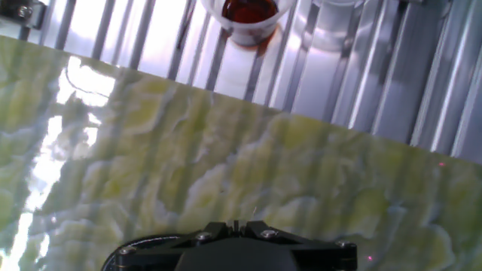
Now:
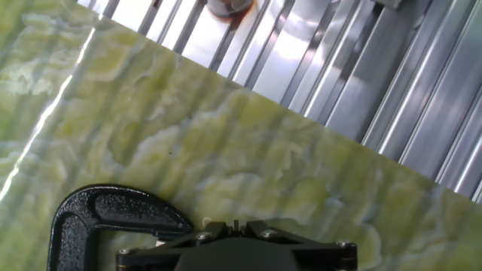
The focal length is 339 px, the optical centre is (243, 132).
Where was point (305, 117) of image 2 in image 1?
[350, 128]
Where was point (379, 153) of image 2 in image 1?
[432, 150]
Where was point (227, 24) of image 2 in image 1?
[253, 52]
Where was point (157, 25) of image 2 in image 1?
[185, 68]
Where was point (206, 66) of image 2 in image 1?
[241, 98]
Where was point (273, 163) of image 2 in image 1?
[327, 182]
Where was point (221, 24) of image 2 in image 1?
[247, 53]
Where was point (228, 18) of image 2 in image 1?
[254, 46]
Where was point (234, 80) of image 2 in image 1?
[271, 105]
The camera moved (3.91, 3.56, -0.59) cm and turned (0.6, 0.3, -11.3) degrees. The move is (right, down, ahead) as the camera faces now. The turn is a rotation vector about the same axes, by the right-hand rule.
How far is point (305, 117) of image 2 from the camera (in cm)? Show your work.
In image 1: (350, 128)
Lens distortion: small
With the camera's turn undone = (350, 128) rotated by (-0.6, -0.3, 11.3) degrees = (346, 152)
Parallax in x = 346 − 305 = 41 px
Pixels from centre = 346 − 243 = 103 px
Depth = (focal length × move right − pixels from centre × move ahead) / parallax = (339 × 3.91 − 103 × (-0.59)) / 41 = (1325.49 − (-60.77)) / 41 = 1386.26 / 41 = 33.8 cm
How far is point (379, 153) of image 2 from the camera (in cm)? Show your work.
In image 1: (432, 150)
Lens distortion: small
With the camera's turn undone = (432, 150) rotated by (-0.6, -0.3, 11.3) degrees = (422, 190)
Parallax in x = 422 − 379 = 43 px
Pixels from centre = 422 − 243 = 179 px
Depth = (focal length × move right − pixels from centre × move ahead) / parallax = (339 × 3.91 − 179 × (-0.59)) / 43 = (1325.49 − (-105.61)) / 43 = 1431.1 / 43 = 33.3 cm
